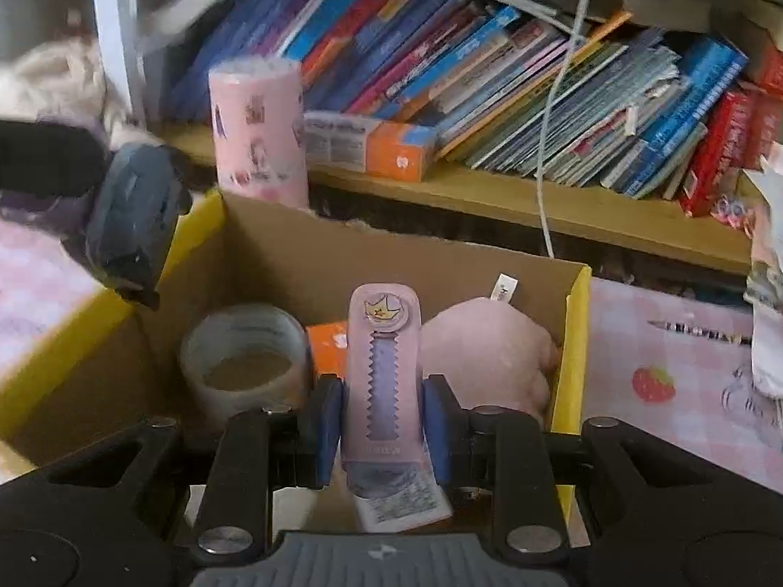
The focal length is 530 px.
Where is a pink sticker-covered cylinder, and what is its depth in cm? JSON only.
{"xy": [257, 93], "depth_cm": 40.4}
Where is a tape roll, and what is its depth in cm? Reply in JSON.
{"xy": [241, 332], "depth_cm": 35.7}
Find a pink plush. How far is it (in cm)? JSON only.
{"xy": [492, 354], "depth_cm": 25.4}
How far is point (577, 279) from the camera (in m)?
0.274
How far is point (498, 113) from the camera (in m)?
0.498
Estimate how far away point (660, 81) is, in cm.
42.9
